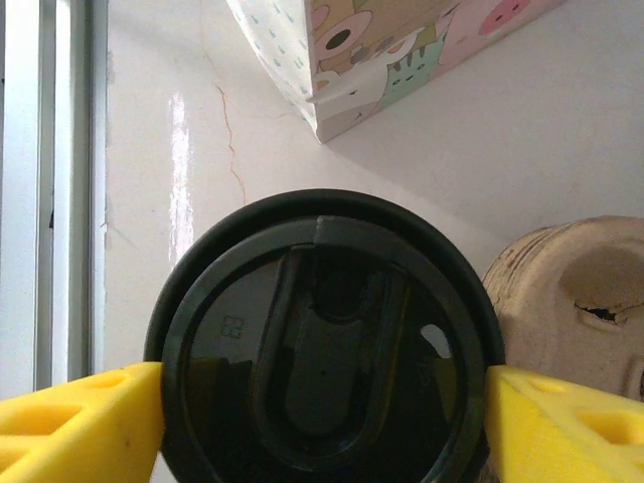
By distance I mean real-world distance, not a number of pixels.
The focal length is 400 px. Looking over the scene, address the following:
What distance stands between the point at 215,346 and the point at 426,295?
0.047m

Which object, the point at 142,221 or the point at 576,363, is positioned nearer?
the point at 576,363

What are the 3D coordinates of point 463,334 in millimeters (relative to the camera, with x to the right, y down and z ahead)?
(31, 20, 86)

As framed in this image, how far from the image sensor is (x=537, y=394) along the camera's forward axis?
7.4cm

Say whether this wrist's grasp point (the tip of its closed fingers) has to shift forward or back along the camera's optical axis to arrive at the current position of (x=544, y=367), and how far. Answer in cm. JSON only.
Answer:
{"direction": "forward", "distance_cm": 3.0}

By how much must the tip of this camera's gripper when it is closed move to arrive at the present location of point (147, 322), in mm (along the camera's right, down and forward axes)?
(-92, 9, 113)

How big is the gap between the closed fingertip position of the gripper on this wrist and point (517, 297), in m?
0.076

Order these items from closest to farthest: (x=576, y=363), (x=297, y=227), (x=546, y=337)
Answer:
(x=297, y=227) < (x=546, y=337) < (x=576, y=363)

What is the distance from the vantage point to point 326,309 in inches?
3.40

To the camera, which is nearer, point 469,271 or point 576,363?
point 469,271

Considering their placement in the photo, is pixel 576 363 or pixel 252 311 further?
pixel 576 363

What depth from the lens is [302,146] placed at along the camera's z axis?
21.2cm

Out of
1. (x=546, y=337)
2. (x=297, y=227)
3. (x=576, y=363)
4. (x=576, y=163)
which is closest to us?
(x=297, y=227)

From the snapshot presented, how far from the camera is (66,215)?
0.692 ft

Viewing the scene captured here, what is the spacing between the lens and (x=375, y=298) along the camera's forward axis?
0.282ft

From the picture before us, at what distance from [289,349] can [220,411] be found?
0.065 feet

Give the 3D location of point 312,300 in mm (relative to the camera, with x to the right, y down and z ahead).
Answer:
(-2, 13, 86)

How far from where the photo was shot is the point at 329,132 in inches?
7.88

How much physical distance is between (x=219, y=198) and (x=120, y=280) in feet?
0.224

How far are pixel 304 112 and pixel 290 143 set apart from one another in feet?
0.088

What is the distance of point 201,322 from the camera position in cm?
8.6

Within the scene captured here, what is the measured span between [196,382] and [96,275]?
158 millimetres

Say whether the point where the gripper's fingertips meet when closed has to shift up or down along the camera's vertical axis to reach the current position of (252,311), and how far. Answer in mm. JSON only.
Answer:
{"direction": "up", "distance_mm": 18}

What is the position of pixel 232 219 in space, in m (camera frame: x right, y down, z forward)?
(-0.020, -0.005, 0.092)

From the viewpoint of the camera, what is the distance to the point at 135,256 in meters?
0.210

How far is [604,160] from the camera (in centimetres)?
20.5

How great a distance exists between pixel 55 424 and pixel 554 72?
0.255 metres
